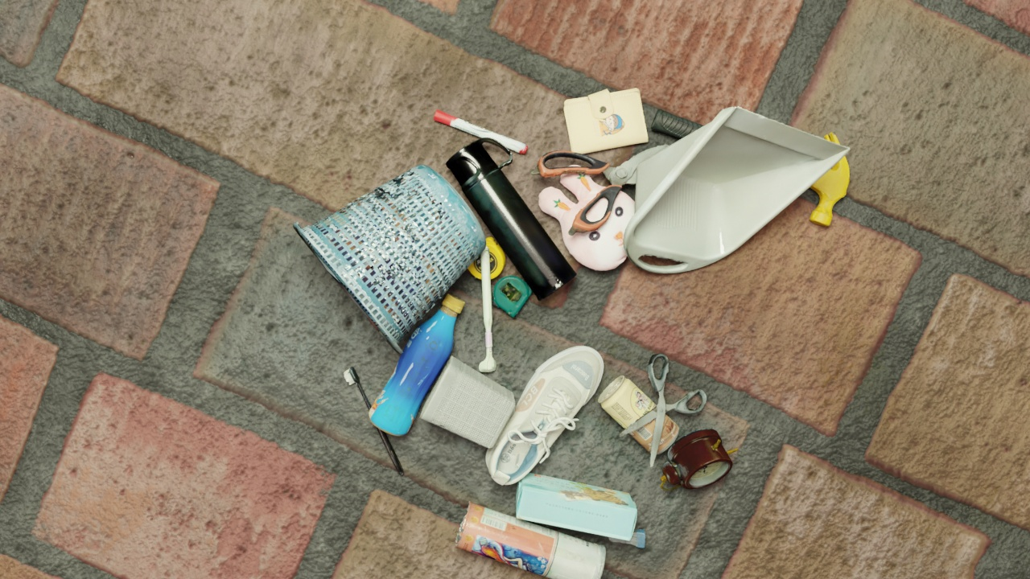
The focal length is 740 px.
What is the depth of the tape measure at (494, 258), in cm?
109.4
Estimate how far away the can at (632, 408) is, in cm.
108.9
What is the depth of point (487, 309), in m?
1.08
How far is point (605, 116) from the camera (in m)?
1.07
